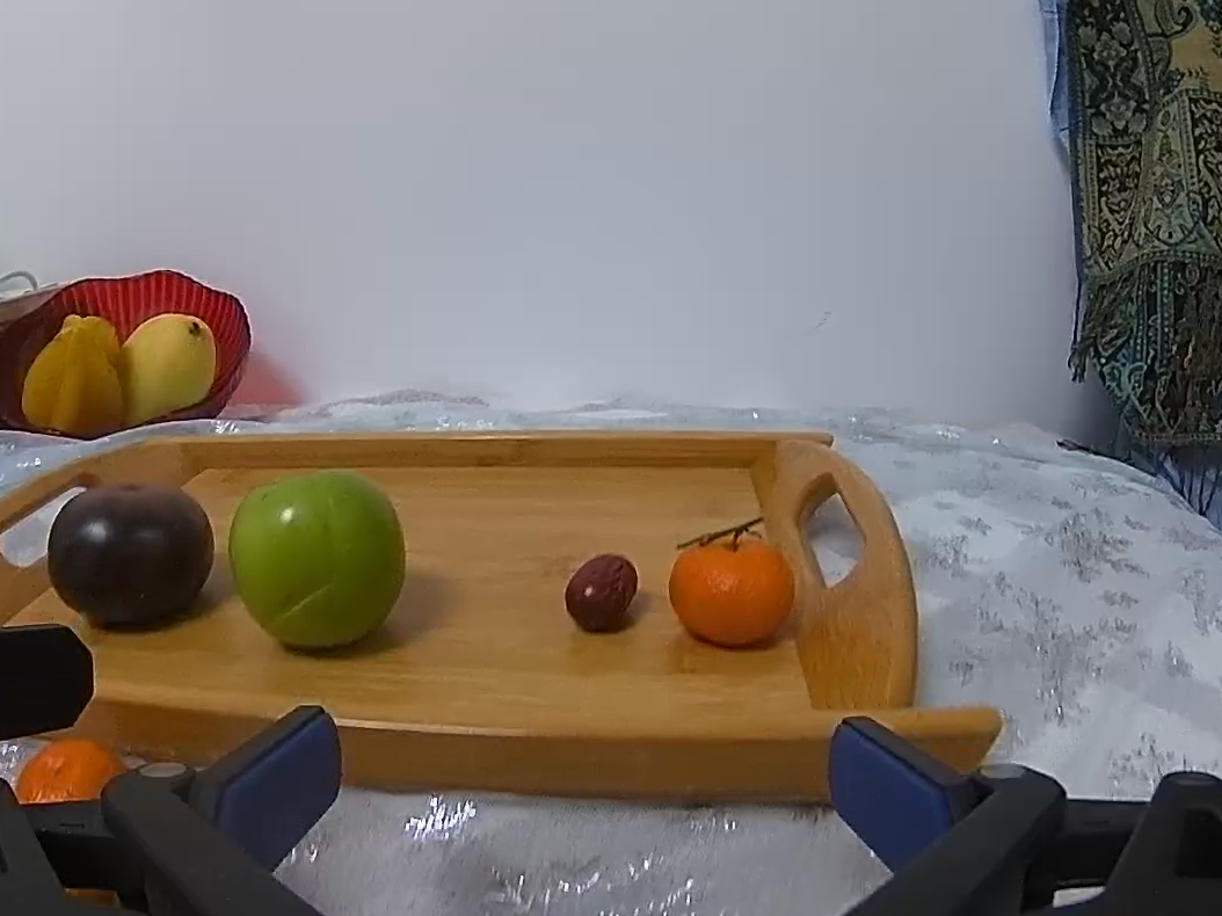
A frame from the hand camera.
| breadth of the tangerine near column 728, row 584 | 0.039 meters |
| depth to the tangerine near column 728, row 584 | 0.266 meters |
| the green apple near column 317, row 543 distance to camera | 0.251 meters |
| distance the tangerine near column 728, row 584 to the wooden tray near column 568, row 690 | 0.059 meters |
